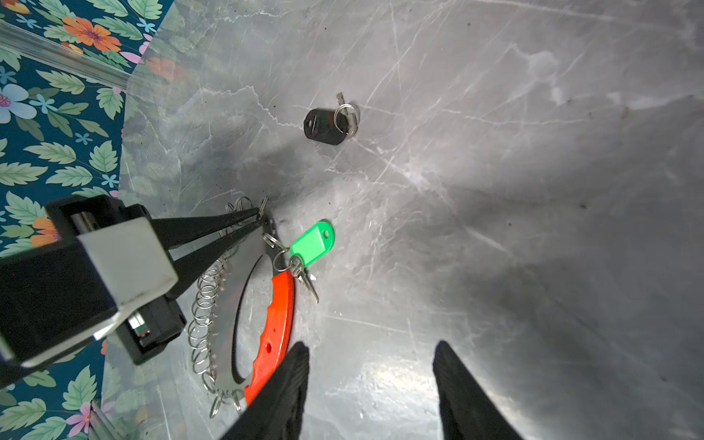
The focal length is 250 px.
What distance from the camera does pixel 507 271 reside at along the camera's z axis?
0.367ft

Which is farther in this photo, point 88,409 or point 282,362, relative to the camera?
point 88,409

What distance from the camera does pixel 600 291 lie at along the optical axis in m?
0.09

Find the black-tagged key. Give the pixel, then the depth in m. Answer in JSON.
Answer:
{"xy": [323, 125], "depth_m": 0.185}

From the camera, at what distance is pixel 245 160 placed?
0.25 metres

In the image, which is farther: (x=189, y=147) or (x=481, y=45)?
(x=189, y=147)

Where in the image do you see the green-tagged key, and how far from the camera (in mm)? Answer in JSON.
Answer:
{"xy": [312, 238], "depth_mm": 181}

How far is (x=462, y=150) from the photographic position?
128mm

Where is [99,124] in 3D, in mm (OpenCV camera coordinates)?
(-690, -209, 631)

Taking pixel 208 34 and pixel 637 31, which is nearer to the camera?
pixel 637 31

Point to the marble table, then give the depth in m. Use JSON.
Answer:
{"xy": [495, 190], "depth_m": 0.118}

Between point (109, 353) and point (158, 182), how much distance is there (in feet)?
1.24

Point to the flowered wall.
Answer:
(57,152)

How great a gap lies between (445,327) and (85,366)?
826 mm

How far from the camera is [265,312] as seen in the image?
213mm

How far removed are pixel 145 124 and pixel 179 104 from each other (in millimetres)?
189

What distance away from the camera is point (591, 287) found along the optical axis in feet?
0.31

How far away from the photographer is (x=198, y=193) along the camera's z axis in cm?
31.5

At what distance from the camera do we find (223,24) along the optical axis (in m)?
0.32

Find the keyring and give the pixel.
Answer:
(279, 310)

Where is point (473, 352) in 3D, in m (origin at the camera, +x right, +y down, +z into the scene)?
(0.050, 0.063, 0.117)

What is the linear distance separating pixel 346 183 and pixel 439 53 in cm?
9.2
